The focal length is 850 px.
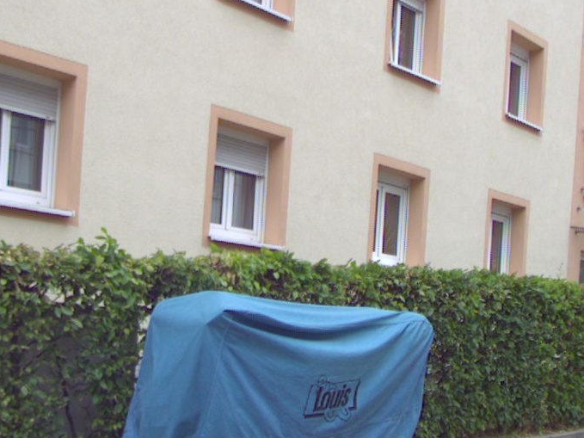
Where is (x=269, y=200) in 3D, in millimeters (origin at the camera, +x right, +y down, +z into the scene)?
(-294, -206, 10394)

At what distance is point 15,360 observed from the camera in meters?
4.63

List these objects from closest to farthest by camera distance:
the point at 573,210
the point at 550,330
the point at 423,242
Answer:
the point at 550,330 → the point at 423,242 → the point at 573,210

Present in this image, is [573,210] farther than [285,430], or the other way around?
[573,210]

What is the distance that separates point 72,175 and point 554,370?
5341mm

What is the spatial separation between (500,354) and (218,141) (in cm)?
377

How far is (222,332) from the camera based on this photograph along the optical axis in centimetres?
444

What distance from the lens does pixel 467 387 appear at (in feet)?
27.1

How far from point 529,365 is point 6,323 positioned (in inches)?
233

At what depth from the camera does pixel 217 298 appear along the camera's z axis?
4604mm

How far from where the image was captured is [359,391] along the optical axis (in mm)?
5072

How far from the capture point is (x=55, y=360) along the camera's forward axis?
15.9 feet

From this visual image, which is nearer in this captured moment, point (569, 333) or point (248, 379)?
point (248, 379)

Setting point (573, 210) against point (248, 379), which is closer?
point (248, 379)

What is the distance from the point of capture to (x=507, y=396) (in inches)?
338

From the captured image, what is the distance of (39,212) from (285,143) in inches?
139

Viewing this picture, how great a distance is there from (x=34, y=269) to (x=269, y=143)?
20.1ft

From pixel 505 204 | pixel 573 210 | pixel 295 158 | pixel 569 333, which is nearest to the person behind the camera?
pixel 569 333

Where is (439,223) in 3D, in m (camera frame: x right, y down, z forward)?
(2.05, 0.09, 12.77)

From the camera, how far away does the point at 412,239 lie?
1262 cm

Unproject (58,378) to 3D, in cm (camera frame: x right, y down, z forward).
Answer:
(-136, 89, 478)

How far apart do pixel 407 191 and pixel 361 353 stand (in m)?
7.87

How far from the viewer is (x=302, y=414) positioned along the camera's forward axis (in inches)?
184
